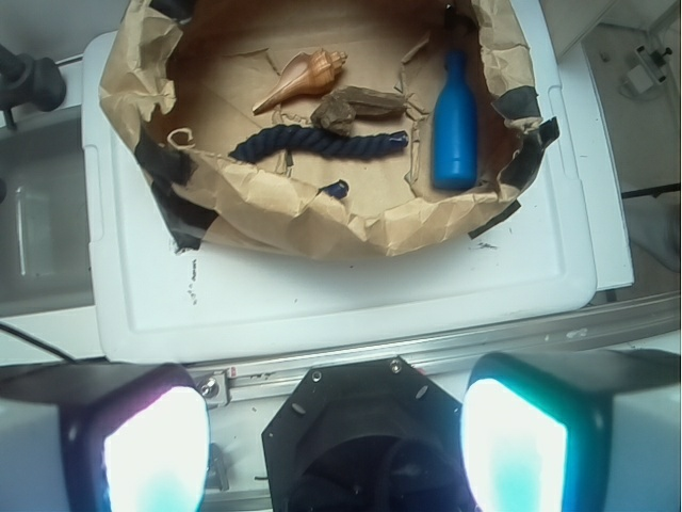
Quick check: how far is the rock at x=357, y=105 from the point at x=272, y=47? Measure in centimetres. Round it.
9
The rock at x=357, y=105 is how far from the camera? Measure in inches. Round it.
11
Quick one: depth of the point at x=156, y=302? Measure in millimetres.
278
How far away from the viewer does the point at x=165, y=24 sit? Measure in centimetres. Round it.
20
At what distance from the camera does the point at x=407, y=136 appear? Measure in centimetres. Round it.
27
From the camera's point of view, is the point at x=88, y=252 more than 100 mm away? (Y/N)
Y
